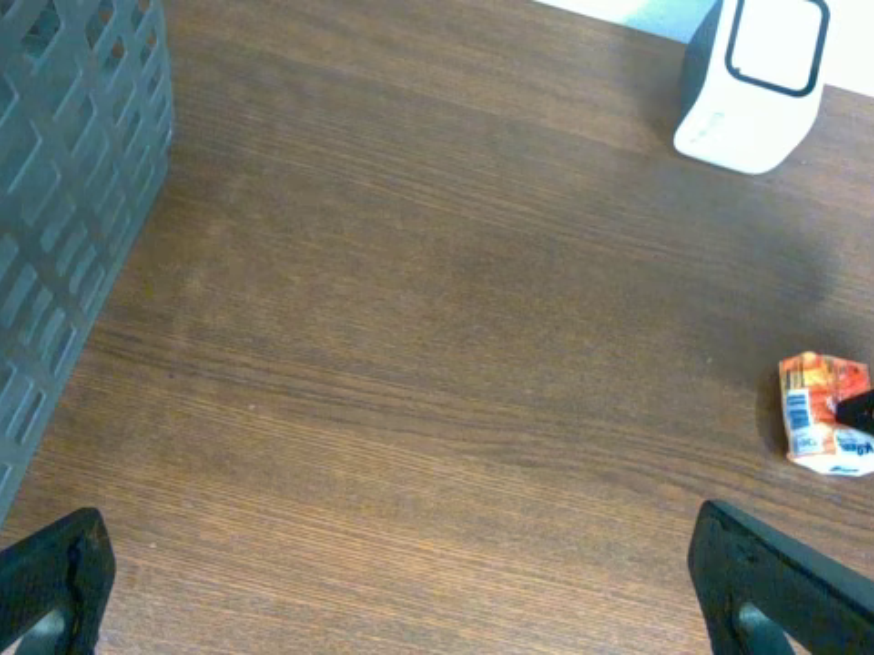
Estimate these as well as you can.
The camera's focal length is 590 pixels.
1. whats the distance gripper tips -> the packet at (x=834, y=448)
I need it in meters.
0.39 meters.
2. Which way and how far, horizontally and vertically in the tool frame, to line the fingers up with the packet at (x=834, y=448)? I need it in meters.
Right: 0.27 meters / down: 0.16 meters.
